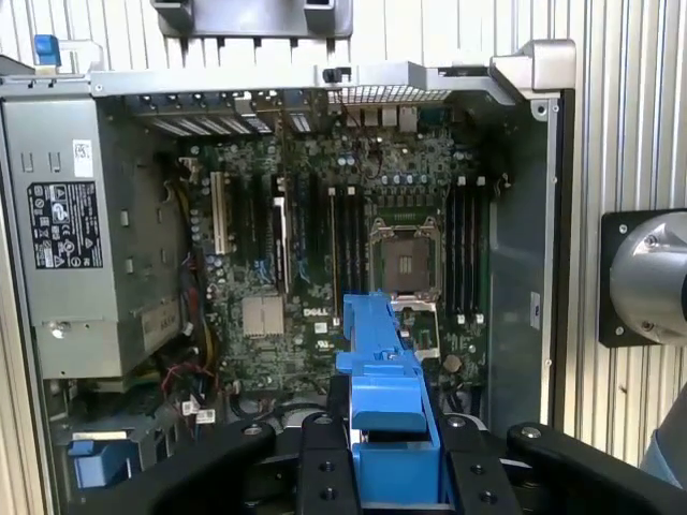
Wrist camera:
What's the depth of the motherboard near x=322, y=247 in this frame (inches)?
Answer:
It's 18.3 in away.
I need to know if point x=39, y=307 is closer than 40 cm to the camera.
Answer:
yes
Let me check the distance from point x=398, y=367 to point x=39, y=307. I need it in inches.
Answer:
12.3 in
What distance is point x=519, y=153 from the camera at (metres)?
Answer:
The depth is 0.384 m.
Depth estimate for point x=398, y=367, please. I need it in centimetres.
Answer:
That's 13.5 cm.
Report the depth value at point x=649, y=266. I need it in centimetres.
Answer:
Maybe 45.0 cm.
